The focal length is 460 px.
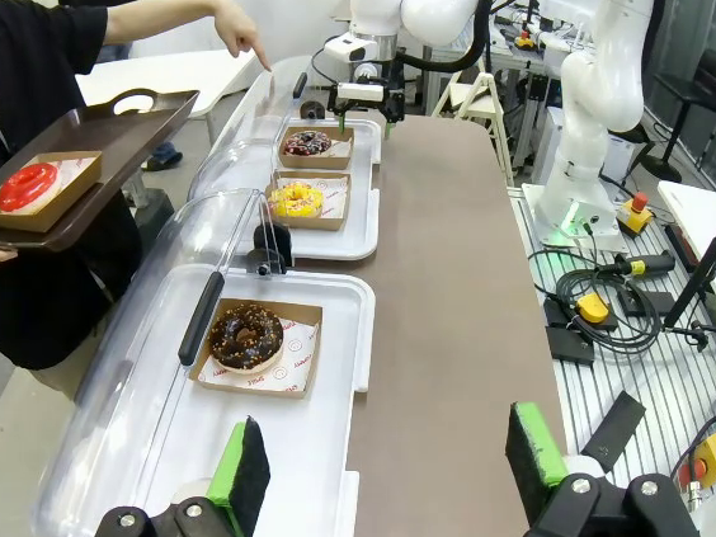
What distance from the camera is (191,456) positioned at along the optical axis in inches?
16.96

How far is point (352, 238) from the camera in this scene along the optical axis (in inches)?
30.45

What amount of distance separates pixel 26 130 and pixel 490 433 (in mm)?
735

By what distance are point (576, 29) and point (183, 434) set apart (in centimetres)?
251.3

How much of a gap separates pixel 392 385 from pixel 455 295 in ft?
0.68

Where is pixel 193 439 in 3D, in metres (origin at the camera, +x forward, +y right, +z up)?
(0.446, -0.175, -0.182)

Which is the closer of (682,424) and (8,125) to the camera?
(8,125)

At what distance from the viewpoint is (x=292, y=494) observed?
0.43m

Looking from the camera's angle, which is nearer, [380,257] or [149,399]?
[149,399]

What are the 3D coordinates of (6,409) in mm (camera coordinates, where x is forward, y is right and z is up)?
(1298, -1300, -512)

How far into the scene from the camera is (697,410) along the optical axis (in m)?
0.71

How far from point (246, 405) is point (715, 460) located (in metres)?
0.79

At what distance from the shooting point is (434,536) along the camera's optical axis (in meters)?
0.42

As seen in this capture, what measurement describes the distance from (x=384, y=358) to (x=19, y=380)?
1588 mm

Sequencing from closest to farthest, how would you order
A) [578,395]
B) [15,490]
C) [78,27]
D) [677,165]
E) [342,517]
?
[342,517] < [78,27] < [578,395] < [15,490] < [677,165]

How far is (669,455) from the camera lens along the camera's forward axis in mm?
637

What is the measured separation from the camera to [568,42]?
6.797 ft

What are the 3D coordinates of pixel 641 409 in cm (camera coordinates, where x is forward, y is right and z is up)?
(70.7, 52.4, -25.1)

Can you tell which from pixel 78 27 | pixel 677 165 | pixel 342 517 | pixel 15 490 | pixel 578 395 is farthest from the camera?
pixel 677 165

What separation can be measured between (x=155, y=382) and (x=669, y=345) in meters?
0.97

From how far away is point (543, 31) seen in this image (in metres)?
2.18

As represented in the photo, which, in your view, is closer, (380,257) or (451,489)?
(451,489)

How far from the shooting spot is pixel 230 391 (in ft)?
1.65
